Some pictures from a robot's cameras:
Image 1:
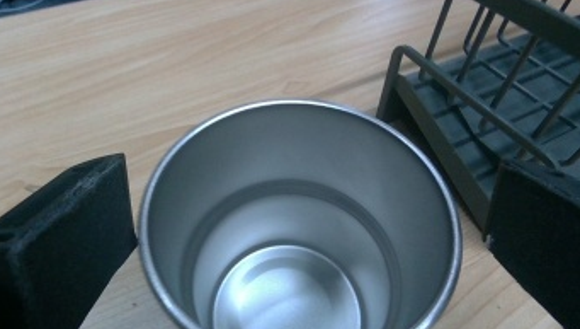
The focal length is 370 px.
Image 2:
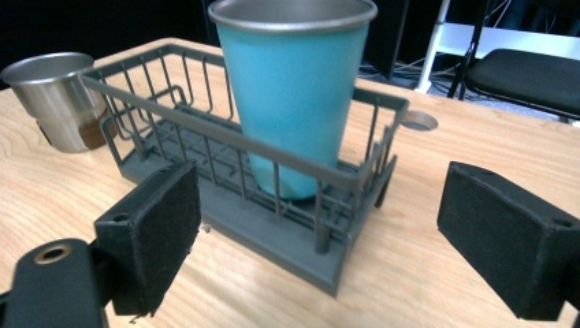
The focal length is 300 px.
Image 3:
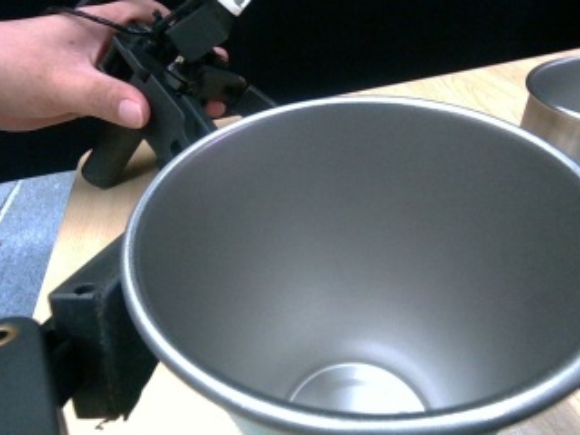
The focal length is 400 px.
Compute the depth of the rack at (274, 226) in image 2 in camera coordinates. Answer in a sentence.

The rack at (274, 226) in image 2 lies at roughly 8.6 inches from the camera.

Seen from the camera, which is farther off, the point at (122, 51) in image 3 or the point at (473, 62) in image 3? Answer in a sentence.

Of the point at (122, 51) in image 3 and the point at (473, 62) in image 3, the one with the larger depth is the point at (473, 62) in image 3.

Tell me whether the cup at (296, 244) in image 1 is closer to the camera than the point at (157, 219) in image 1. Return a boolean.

False

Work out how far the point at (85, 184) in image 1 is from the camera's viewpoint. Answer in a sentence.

The image puts the point at (85, 184) in image 1 at a depth of 2.7 inches.

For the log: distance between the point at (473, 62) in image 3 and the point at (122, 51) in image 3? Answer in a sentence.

The direct distance between the point at (473, 62) in image 3 and the point at (122, 51) in image 3 works out to 47.6 inches.

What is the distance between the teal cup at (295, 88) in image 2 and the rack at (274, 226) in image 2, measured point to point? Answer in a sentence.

The segment joining the teal cup at (295, 88) in image 2 and the rack at (274, 226) in image 2 has a length of 4.5 inches.

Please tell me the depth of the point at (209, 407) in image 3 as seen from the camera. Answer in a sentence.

The depth of the point at (209, 407) in image 3 is 6.2 inches.

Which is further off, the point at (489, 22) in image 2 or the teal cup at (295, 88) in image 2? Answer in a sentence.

Ranking the point at (489, 22) in image 2 and the teal cup at (295, 88) in image 2 by depth, the farther comes out as the point at (489, 22) in image 2.

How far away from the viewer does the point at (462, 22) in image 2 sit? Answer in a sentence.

Looking through the camera, the point at (462, 22) in image 2 is about 65.6 inches away.

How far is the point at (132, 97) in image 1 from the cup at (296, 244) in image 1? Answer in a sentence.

The 3D distance between the point at (132, 97) in image 1 and the cup at (296, 244) in image 1 comes to 6.3 inches.

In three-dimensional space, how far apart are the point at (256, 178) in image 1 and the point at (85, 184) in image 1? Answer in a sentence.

The distance of the point at (256, 178) in image 1 from the point at (85, 184) in image 1 is about 2.8 inches.

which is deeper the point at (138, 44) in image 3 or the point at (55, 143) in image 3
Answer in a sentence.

Between the point at (138, 44) in image 3 and the point at (55, 143) in image 3, the object deeper in the scene is the point at (55, 143) in image 3.

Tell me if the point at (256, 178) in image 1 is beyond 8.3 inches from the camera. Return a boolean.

False

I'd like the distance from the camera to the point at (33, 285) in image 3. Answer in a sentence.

The estimated depth of the point at (33, 285) in image 3 from the camera is 43.2 inches.

